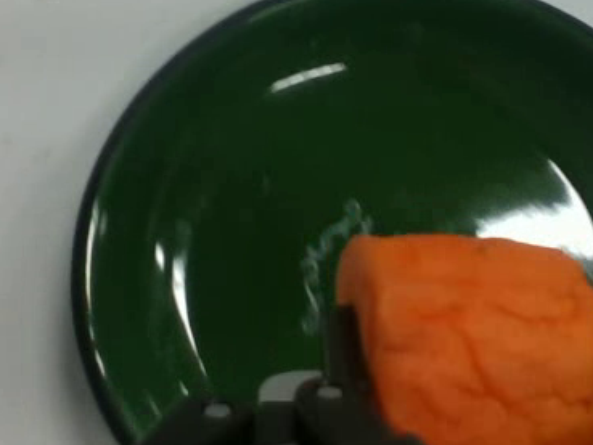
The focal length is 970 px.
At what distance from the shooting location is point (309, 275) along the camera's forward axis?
0.337 meters

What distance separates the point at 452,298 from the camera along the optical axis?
0.513 ft

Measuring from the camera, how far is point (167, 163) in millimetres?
342

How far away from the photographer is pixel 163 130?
0.341 m

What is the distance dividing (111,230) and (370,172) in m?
0.094

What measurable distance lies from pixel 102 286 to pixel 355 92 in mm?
117

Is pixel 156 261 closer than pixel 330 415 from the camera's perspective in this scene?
No

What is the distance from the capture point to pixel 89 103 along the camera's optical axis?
36.4 centimetres

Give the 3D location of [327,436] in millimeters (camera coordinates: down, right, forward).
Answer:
(26, 4, 120)

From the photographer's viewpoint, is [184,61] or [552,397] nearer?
[552,397]

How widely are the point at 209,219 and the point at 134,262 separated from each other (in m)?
0.032

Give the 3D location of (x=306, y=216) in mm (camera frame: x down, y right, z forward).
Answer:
(-2, 3, 344)

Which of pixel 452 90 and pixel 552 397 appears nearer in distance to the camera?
pixel 552 397

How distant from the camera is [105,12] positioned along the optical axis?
1.236 feet

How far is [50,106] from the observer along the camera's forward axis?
36.4 cm

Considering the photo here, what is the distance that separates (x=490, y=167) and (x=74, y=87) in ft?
0.518

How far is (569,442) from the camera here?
0.469 feet

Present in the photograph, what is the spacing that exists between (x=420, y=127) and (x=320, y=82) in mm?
40

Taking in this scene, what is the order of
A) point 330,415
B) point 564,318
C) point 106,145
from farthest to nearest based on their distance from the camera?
point 106,145, point 564,318, point 330,415

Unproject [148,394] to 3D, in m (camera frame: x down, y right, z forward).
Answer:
(0.054, -0.046, 0.308)

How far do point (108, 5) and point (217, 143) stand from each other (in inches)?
3.05

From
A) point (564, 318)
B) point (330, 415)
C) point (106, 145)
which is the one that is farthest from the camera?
point (106, 145)

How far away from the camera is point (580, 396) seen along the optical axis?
14.5 cm
